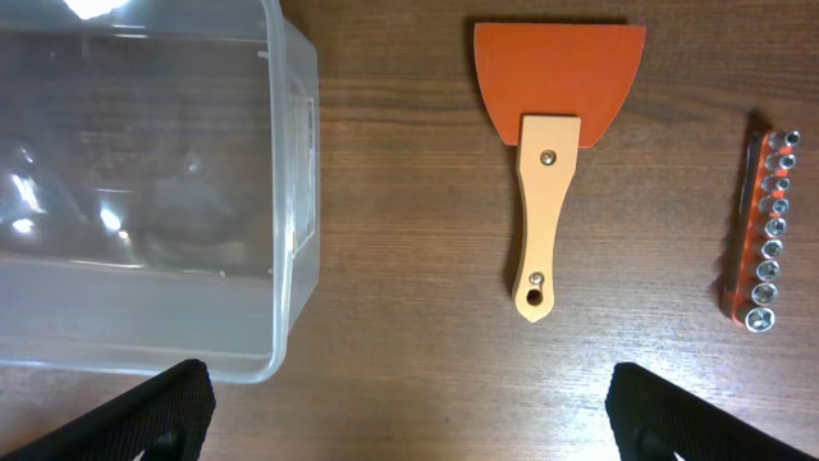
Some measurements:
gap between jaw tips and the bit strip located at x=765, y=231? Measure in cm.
From the end effector fingertips to the bit strip located at x=765, y=231 it is 26.6 cm.

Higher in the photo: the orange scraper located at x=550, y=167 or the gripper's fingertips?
In the photo, the orange scraper located at x=550, y=167 appears higher than the gripper's fingertips.

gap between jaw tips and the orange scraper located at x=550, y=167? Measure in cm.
From the end effector fingertips to the orange scraper located at x=550, y=167 it is 19.6 cm.

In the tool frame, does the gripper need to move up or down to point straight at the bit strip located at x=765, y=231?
In the gripper frame, the vertical direction toward the bit strip located at x=765, y=231 is down.

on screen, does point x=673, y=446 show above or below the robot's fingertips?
Point x=673, y=446 appears below the robot's fingertips in the photo.

